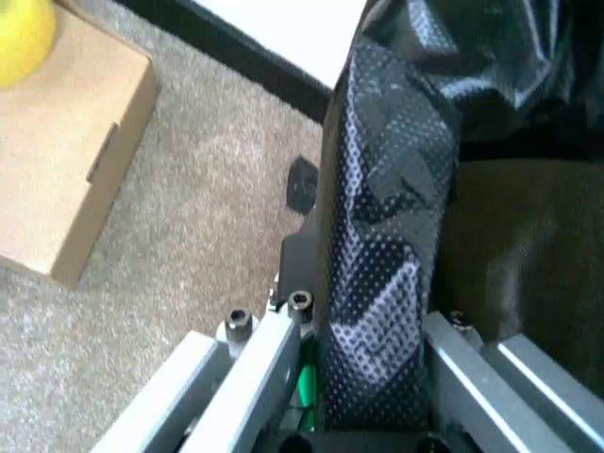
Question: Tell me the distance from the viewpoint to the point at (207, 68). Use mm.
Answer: 393

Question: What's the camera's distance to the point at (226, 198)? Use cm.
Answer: 36.2

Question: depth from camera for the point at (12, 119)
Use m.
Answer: 0.248

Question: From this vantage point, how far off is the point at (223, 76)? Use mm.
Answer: 398

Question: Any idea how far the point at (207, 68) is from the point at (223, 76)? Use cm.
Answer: 2.1

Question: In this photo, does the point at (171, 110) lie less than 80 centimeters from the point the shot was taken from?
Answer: Yes

